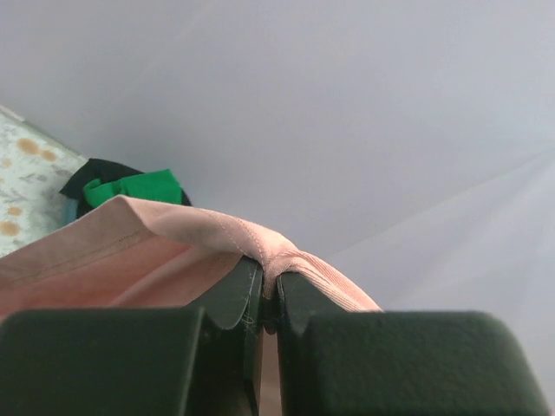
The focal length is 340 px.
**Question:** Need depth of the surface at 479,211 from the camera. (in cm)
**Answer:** 95.2 centimeters.

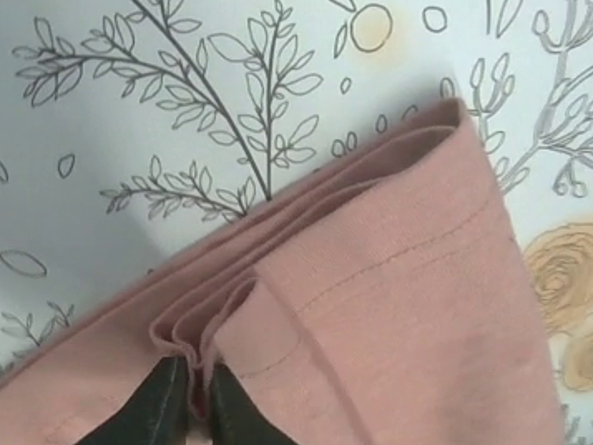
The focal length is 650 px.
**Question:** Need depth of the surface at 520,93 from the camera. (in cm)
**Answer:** 15.8 centimeters.

